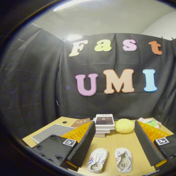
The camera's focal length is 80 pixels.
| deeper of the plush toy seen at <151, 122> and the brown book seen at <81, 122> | The brown book |
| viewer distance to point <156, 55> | 75.4 cm |
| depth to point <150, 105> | 73.1 cm |
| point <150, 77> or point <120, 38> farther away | Point <120, 38> |
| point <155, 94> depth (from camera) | 72.3 cm |
